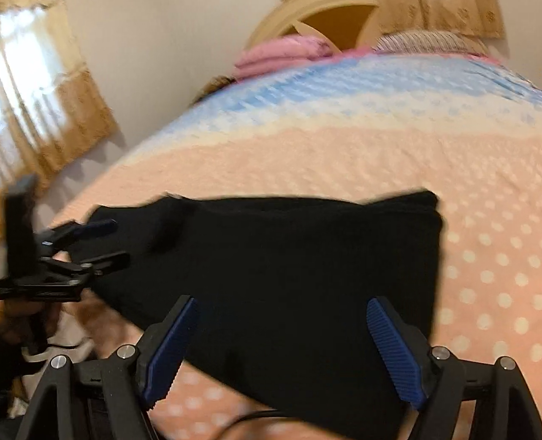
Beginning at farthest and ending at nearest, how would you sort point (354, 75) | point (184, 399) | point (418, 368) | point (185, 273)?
point (354, 75)
point (185, 273)
point (184, 399)
point (418, 368)

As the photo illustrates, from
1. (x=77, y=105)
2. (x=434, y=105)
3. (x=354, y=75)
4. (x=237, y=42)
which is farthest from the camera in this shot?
(x=237, y=42)

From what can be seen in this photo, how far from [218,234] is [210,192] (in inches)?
5.71

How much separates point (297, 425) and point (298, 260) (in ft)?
0.36

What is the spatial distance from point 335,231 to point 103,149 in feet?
6.35

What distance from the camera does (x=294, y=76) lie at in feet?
3.24

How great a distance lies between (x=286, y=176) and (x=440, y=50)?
54.68 inches

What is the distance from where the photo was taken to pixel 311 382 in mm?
117

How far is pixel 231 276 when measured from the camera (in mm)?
190

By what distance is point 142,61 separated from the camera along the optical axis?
5.505 feet

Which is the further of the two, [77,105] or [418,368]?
[77,105]

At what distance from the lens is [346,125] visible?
0.40 m

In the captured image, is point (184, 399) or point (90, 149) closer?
point (184, 399)

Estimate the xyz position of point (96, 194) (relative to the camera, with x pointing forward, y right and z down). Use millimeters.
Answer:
(668, -542, -84)

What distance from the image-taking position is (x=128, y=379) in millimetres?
56

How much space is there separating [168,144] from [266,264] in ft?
2.32

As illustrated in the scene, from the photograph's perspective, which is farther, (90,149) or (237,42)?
(237,42)

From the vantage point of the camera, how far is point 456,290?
11.9 cm

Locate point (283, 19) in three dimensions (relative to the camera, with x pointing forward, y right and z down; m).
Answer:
(1.478, 0.074, -1.471)

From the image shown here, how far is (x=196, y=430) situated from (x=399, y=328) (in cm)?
15.1

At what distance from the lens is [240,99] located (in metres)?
0.93

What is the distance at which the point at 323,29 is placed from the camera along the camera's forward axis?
4.650 ft

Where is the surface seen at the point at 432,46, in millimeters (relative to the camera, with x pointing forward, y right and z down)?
(961, 861, -958)
